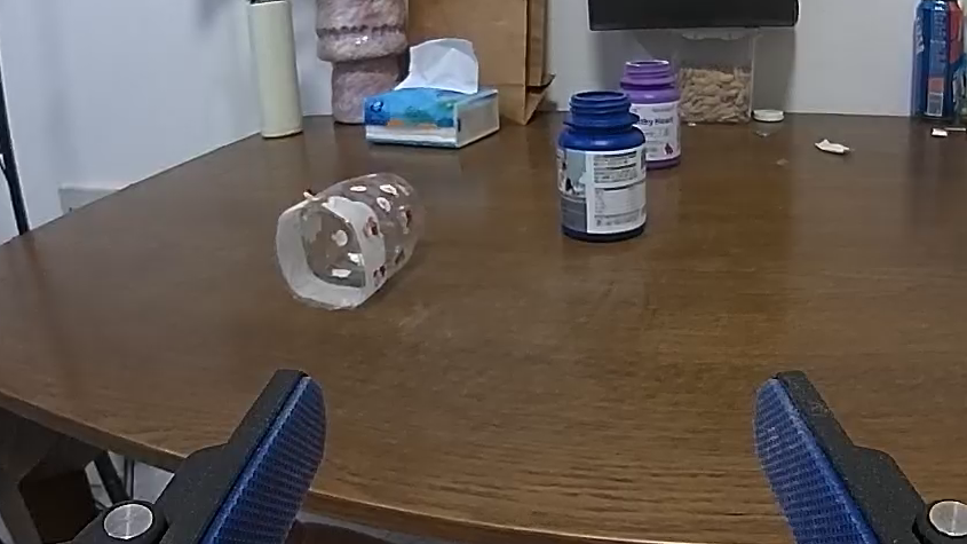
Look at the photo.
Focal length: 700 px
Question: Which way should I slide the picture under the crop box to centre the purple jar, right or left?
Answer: left

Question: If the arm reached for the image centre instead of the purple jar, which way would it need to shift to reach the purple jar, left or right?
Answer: right

